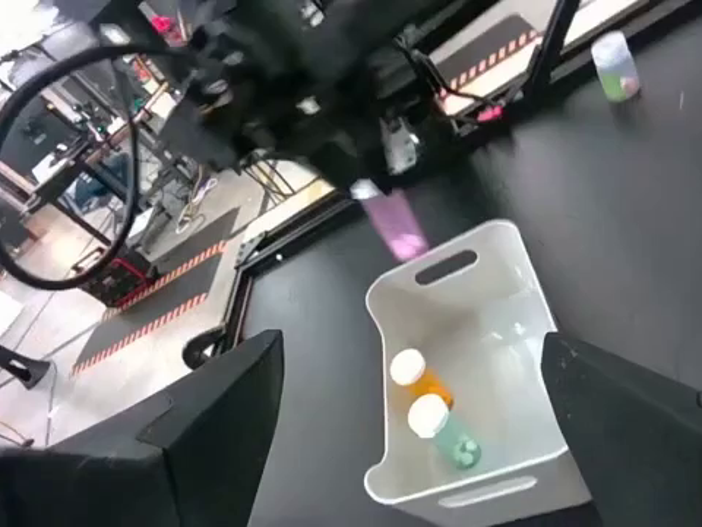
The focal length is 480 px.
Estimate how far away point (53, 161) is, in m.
3.716
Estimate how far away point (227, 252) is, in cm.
307.6
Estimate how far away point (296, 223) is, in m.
0.762
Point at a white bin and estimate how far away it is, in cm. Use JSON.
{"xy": [474, 319], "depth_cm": 42.5}
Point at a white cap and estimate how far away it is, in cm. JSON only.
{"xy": [429, 415], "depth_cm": 31.5}
